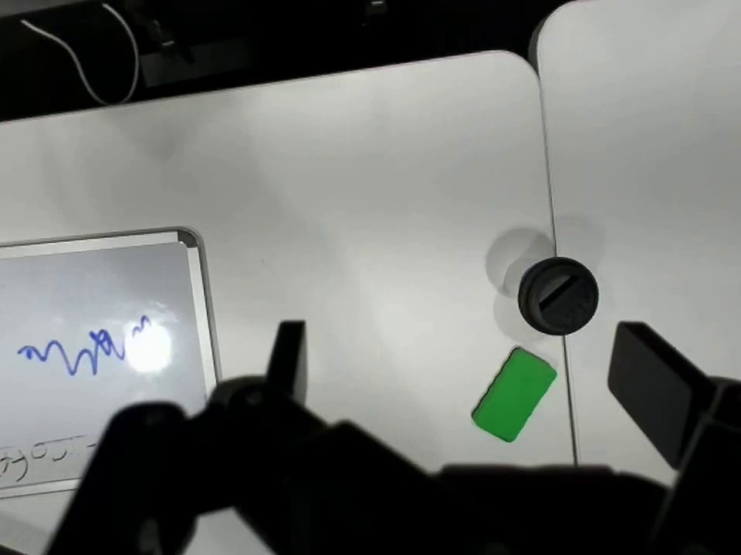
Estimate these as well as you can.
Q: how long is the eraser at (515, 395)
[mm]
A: 105 millimetres
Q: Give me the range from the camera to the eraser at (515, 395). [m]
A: 0.65 metres
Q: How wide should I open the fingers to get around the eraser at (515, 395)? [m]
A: 0.06 metres
